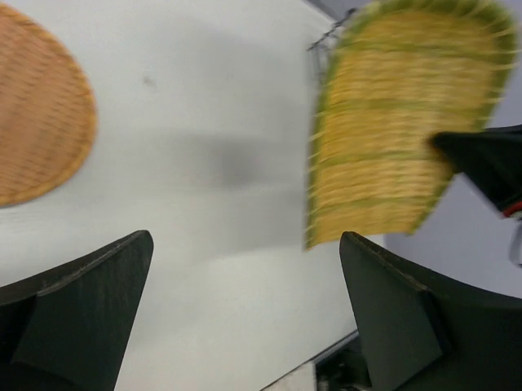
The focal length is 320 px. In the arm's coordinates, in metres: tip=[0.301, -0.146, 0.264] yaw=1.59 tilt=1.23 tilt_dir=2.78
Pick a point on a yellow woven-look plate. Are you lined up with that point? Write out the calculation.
Yellow woven-look plate: pixel (47, 116)
Where the gripper would land if it went straight down: (75, 246)
Gap right in the picture ≈ -0.042 m
Gap up in the picture ≈ 0.119 m
Picture right, in the arm's axes = (cos(yaw), sin(yaw)) = (cos(1.59), sin(1.59)) = (-0.019, 1.000)
Picture up, in the arm's axes = (-sin(yaw), cos(yaw)) = (-1.000, -0.019)
Move = gap right × picture right + gap up × picture up = -0.042 × (-0.019, 1.000) + 0.119 × (-1.000, -0.019) = (-0.118, -0.044) m
Goal = tip + move = (0.301, -0.146) + (-0.118, -0.044) = (0.183, -0.190) m
Distance to move = √((-0.118)² + (-0.044)²) = 0.126 m
Lined up (within 0.02 m)? 0.126 ≥ 0.02, so no
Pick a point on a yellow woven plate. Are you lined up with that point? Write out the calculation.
Yellow woven plate: pixel (419, 69)
Where the gripper would land if it went straight down: (75, 246)
Gap right in the picture ≈ 0.130 m
Gap up in the picture ≈ 0.128 m
Picture right, in the arm's axes = (cos(yaw), sin(yaw)) = (cos(1.59), sin(1.59)) = (-0.019, 1.000)
Picture up, in the arm's axes = (-sin(yaw), cos(yaw)) = (-1.000, -0.019)
Move = gap right × picture right + gap up × picture up = 0.130 × (-0.019, 1.000) + 0.128 × (-1.000, -0.019) = (-0.130, 0.128) m
Goal = tip + move = (0.301, -0.146) + (-0.130, 0.128) = (0.171, -0.018) m
Distance to move = √((-0.130)² + 0.128²) = 0.182 m
Lined up (within 0.02 m)? 0.182 ≥ 0.02, so no
